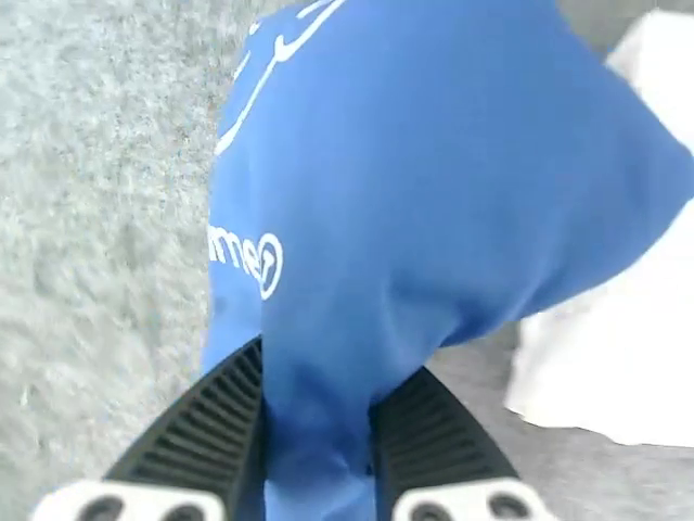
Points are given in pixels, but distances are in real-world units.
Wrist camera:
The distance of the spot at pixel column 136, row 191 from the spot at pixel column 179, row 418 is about 14.8 cm.
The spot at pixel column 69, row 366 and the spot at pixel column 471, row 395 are 19.5 cm apart.
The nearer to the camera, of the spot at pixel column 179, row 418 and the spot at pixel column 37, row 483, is the spot at pixel column 179, row 418.
